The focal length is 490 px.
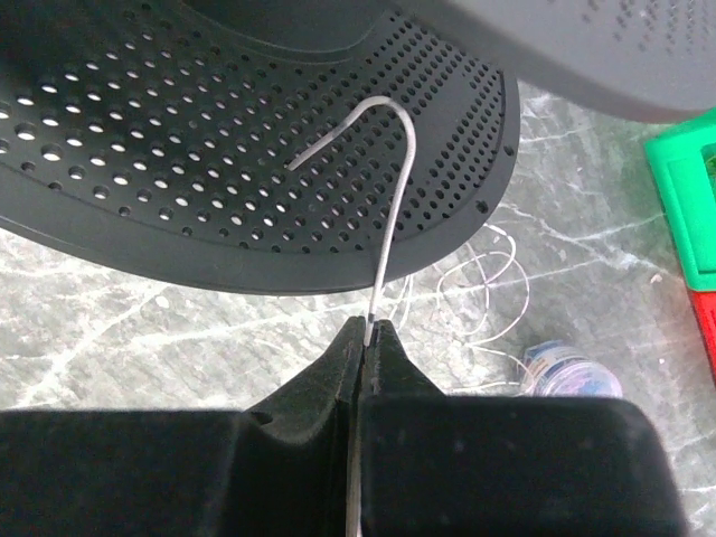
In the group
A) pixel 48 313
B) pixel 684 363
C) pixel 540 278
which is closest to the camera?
pixel 48 313

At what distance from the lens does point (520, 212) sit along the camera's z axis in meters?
0.33

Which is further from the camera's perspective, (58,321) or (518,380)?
(518,380)

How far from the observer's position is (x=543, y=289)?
13.90 inches

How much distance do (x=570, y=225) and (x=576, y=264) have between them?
0.03 meters

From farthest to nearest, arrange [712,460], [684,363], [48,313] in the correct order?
[712,460]
[684,363]
[48,313]

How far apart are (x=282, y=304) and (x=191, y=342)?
0.212ft

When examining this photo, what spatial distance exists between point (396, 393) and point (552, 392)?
0.923 ft

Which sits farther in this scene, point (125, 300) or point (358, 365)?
point (125, 300)

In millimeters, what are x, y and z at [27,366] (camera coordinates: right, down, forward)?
(-209, 62, 320)

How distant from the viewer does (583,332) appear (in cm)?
37.0

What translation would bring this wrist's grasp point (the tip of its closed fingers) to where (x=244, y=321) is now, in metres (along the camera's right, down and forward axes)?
(-0.080, 0.017, 0.180)

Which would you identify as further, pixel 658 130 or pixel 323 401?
pixel 658 130

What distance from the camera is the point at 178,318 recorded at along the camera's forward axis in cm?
32.3

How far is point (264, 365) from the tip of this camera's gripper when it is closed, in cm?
20.9

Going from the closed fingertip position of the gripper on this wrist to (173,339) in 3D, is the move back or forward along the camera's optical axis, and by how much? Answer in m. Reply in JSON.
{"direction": "forward", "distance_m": 0.178}

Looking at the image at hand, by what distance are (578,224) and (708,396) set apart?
221 mm

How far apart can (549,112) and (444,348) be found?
180mm

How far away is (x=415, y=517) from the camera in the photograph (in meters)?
0.03

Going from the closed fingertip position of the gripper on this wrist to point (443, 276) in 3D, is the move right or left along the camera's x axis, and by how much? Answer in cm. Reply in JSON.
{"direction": "right", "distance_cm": 5.6}

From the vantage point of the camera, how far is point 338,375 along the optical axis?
0.10 m

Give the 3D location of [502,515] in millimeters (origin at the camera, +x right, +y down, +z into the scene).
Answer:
(9, 15, 29)

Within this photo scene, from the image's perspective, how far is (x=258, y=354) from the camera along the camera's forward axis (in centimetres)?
33.8

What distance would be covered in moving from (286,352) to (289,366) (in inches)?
0.42

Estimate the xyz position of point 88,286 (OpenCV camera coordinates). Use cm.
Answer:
(-16.6, 1.1, 31.0)

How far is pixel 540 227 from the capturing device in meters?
0.34

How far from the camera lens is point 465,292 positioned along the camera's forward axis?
0.35 metres
